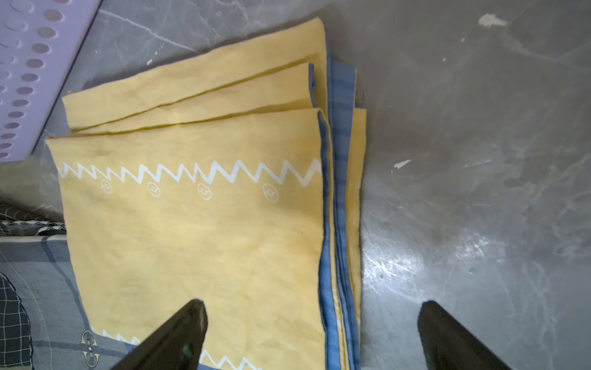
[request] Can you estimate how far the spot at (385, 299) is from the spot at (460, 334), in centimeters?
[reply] around 6.8 centimeters
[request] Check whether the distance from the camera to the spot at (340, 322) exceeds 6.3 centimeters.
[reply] yes
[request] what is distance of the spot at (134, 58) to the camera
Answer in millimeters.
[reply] around 176 millimeters
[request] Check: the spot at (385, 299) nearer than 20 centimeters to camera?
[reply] yes
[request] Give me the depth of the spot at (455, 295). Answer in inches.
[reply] around 4.7 inches
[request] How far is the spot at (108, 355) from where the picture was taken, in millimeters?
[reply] around 272 millimeters
